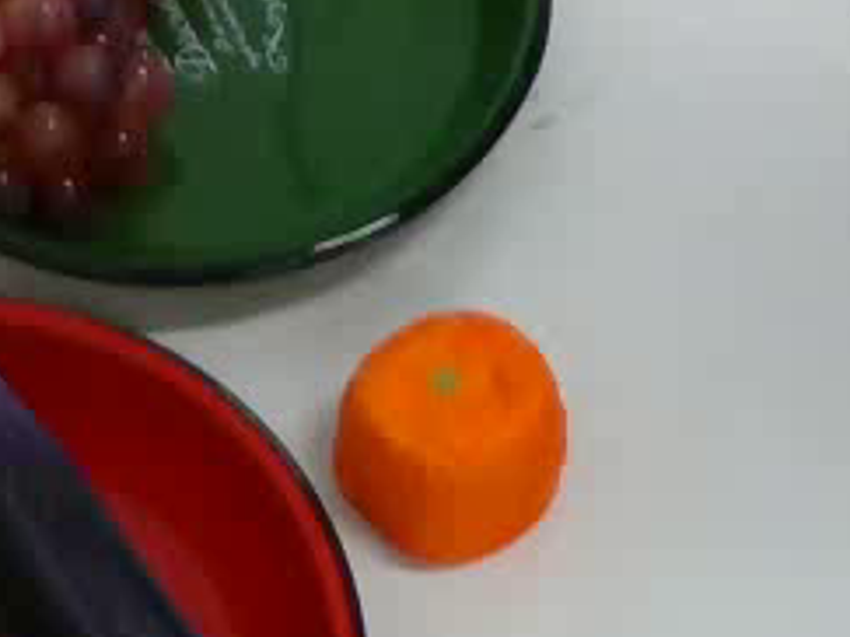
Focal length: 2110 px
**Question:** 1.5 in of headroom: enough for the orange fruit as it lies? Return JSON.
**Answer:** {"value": false}

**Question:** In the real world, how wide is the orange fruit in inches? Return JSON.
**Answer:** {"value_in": 2.5}

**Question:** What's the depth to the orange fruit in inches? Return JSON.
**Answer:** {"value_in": 21.6}

